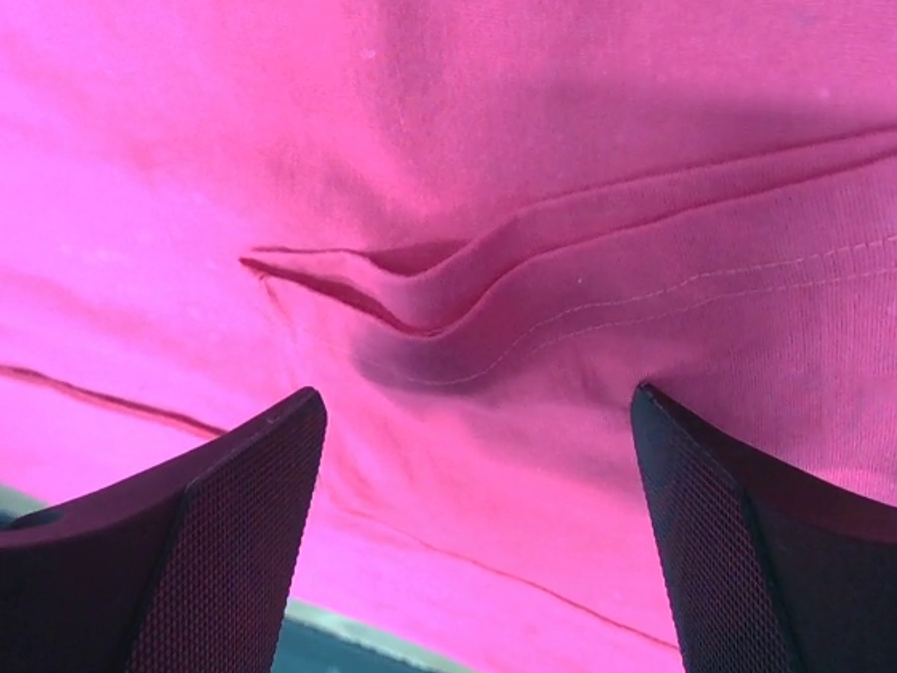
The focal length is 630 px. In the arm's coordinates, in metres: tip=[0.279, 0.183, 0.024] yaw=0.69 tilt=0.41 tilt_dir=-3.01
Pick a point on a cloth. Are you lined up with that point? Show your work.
Cloth: at (487, 180)
Where the gripper would land: (487, 376)
Offset right in the picture ~ 0.000 m
Offset up in the picture ~ 0.050 m
Picture right, in the arm's axes = (cos(yaw), sin(yaw)) = (cos(0.69), sin(0.69)) = (0.771, 0.637)
Picture up, in the arm's axes = (-sin(yaw), cos(yaw)) = (-0.637, 0.771)
Move = offset right * picture right + offset up * picture up = 0.000 * (0.771, 0.637) + 0.050 * (-0.637, 0.771) = (-0.032, 0.039) m
Goal = tip + move = (0.279, 0.183) + (-0.032, 0.039) = (0.247, 0.222) m
Length of the move = sqrt((-0.032)**2 + 0.039**2) = 0.050 m
Lined up (within 0.02 m)? 0.050 >= 0.02, so no
